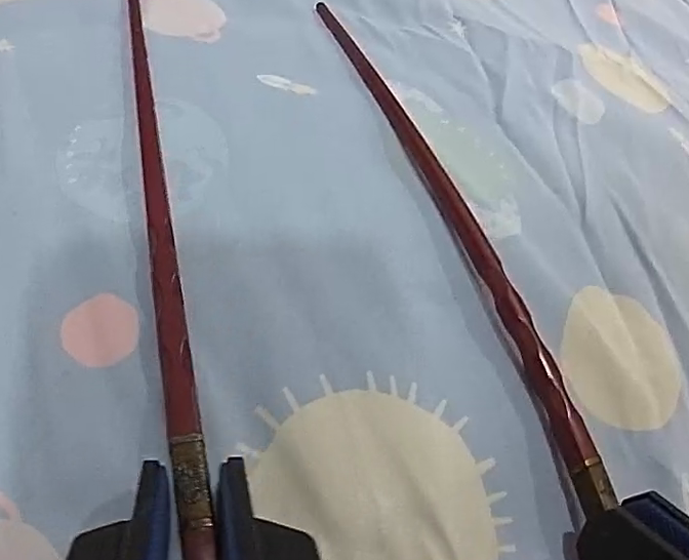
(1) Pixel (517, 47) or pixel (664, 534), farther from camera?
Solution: pixel (517, 47)
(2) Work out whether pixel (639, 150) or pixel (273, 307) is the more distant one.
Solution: pixel (639, 150)
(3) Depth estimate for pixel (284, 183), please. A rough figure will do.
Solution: about 18 centimetres
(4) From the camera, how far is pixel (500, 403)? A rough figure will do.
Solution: about 15 centimetres
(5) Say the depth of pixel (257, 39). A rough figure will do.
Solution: about 22 centimetres
